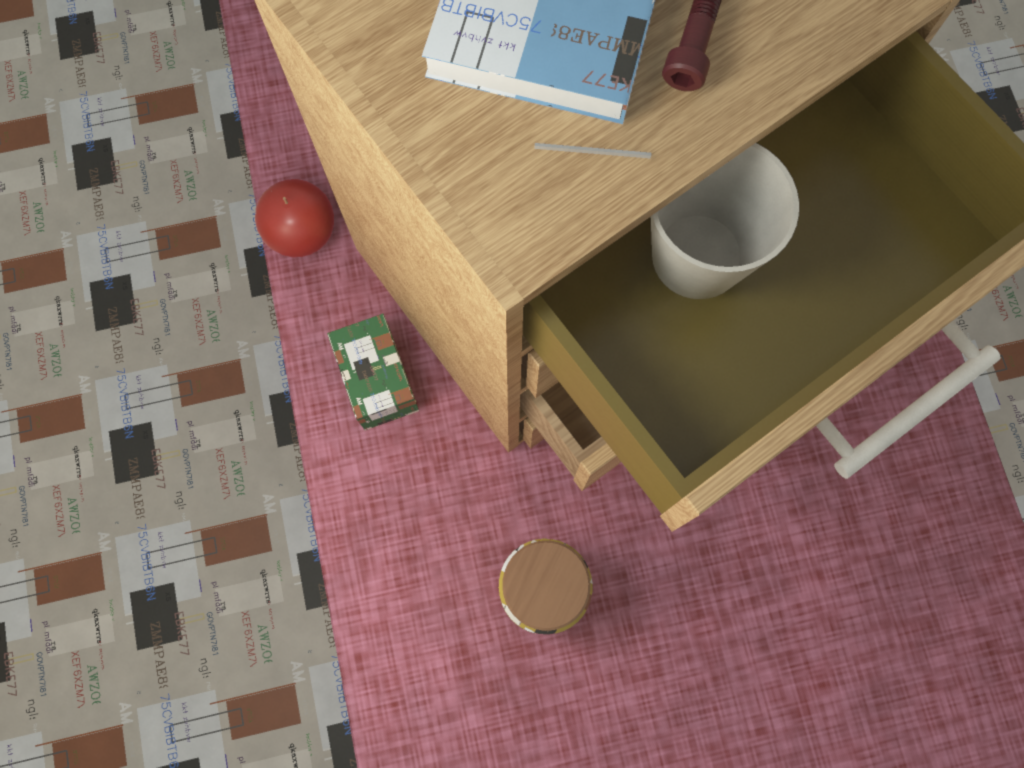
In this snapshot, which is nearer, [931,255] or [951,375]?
[951,375]

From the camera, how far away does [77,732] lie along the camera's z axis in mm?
1553

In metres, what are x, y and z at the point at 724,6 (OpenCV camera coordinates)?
(0.126, -0.223, 0.561)

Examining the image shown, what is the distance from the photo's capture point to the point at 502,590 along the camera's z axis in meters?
0.80

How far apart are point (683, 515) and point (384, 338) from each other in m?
0.44

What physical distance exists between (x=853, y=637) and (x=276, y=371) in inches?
44.74

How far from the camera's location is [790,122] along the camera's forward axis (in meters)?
0.65

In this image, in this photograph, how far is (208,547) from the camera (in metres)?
1.63

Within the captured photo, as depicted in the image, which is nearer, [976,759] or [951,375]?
[951,375]

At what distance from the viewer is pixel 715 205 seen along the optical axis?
0.62 meters

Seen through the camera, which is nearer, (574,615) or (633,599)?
(574,615)

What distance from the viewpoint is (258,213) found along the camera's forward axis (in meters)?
0.93

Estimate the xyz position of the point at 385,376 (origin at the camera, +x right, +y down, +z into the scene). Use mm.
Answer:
(-118, -7, 888)

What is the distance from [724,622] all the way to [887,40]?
537mm

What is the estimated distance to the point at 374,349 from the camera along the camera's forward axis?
0.90 metres

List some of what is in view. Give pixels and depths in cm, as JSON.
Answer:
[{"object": "box", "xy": [372, 372], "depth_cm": 88.9}]

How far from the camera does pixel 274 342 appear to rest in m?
1.72

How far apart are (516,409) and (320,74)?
314mm
